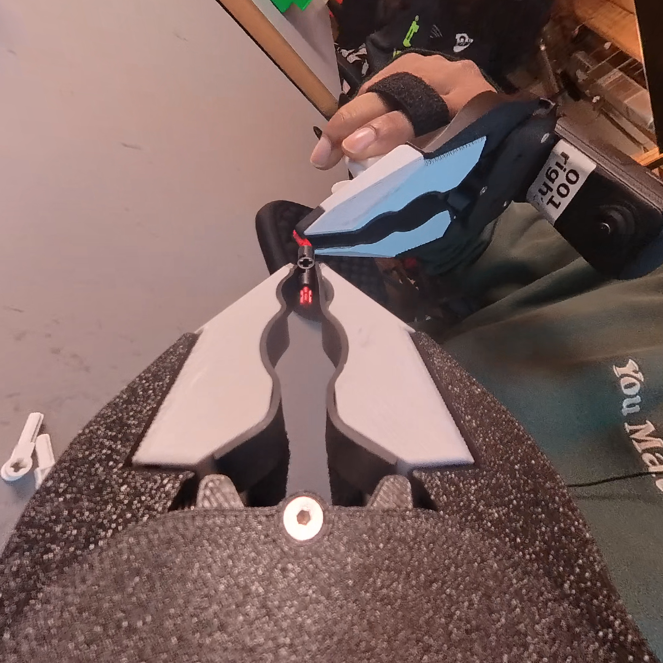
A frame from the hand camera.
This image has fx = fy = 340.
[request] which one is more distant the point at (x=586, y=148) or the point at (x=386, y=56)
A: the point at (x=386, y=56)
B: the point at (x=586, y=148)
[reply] A
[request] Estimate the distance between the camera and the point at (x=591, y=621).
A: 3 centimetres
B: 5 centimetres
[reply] B
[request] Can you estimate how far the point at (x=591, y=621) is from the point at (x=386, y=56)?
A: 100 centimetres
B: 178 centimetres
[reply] A
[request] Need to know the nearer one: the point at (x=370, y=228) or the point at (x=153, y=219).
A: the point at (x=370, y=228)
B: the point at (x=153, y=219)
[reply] A
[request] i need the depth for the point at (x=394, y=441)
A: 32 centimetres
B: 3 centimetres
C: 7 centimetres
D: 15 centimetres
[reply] C
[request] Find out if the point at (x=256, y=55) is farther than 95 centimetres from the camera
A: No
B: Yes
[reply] A
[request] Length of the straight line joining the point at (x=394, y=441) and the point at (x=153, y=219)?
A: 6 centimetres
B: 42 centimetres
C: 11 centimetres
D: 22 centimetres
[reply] D
